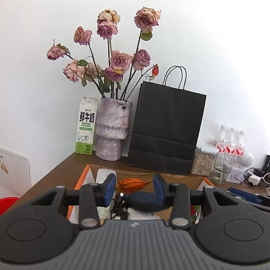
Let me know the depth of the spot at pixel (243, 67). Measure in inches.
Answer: 24
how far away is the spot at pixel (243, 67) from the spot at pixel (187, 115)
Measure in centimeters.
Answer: 46
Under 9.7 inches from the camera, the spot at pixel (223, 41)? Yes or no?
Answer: no
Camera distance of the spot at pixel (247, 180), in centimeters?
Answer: 59
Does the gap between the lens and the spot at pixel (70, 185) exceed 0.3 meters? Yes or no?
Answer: yes
